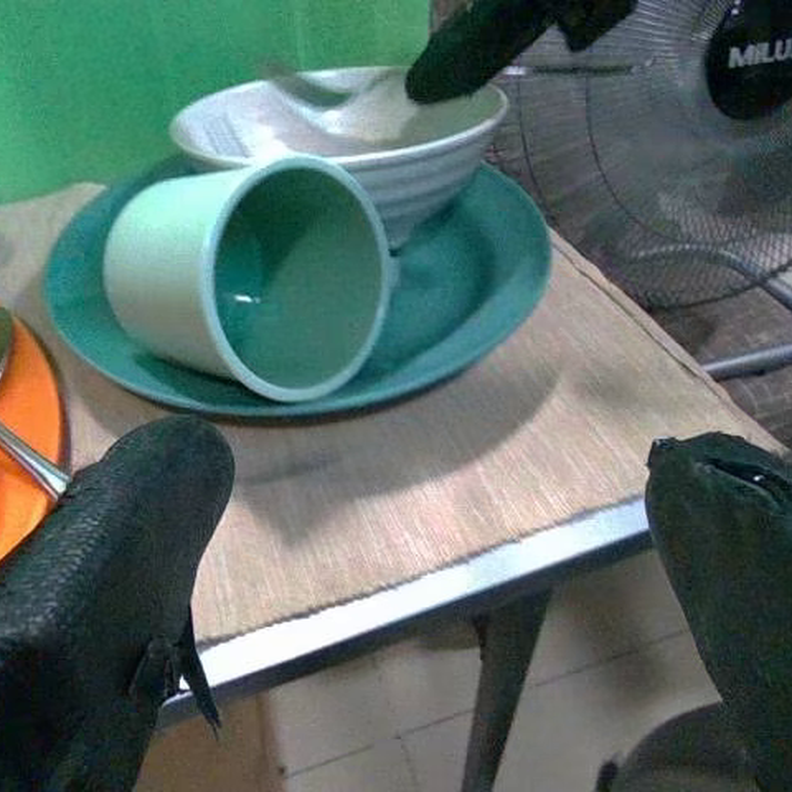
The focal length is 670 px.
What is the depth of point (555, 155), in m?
0.545
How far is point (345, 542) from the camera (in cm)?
22.5
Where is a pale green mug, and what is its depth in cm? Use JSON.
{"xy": [251, 276], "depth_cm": 27.2}
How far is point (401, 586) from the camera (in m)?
0.214
